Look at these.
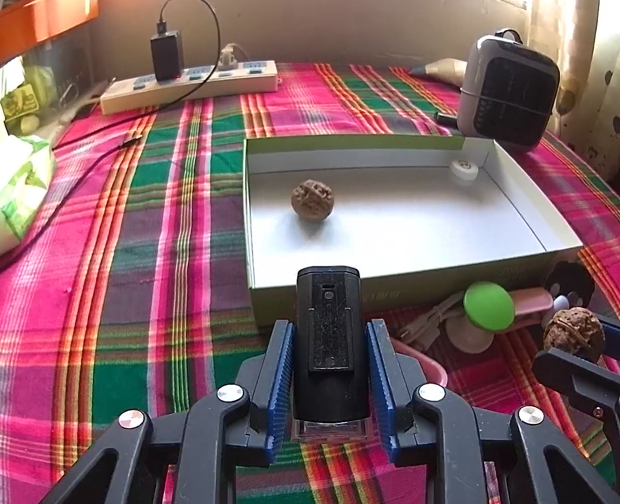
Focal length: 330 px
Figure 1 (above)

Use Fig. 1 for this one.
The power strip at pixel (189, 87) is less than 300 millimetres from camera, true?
no
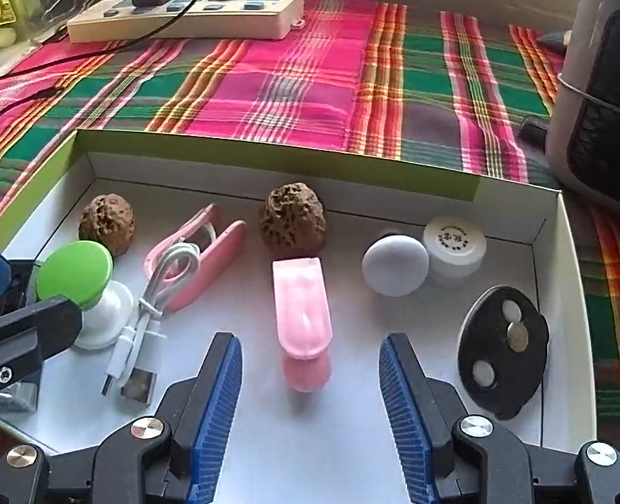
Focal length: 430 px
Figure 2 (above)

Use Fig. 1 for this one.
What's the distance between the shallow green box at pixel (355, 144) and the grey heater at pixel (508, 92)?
200 millimetres
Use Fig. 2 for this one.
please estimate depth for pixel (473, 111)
268 millimetres
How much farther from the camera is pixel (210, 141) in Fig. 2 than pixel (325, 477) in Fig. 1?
60 millimetres
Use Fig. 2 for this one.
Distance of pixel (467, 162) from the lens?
230 millimetres
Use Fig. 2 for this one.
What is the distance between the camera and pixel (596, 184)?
191 millimetres
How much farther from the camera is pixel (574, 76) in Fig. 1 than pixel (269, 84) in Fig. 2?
88 millimetres
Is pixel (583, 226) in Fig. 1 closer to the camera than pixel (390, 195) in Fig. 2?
no
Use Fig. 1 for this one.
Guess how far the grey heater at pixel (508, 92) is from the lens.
288 millimetres
